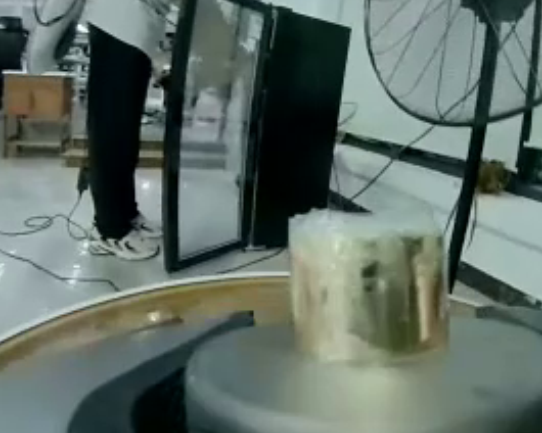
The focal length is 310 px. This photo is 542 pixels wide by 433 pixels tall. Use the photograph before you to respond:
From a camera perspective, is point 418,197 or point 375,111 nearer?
point 418,197

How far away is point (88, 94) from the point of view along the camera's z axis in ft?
3.59

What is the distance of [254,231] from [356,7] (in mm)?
2064

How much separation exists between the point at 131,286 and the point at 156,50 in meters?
0.89

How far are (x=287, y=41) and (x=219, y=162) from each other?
1.874 feet

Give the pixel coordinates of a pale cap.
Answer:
(369, 280)

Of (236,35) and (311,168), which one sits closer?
(236,35)

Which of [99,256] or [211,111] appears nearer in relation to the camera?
[211,111]

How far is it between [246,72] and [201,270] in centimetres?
79.4

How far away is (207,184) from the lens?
4.109 ft

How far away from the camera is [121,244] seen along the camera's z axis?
132.5 cm

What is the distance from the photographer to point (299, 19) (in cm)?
113.9

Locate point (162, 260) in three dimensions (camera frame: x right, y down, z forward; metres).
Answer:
(-0.448, 0.185, 1.331)

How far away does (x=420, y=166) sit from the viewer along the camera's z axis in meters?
1.75

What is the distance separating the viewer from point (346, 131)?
2412 millimetres

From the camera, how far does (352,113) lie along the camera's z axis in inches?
90.71

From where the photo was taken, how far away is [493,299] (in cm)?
110.9

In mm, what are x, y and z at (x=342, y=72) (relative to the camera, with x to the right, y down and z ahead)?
(304, -659, 1285)
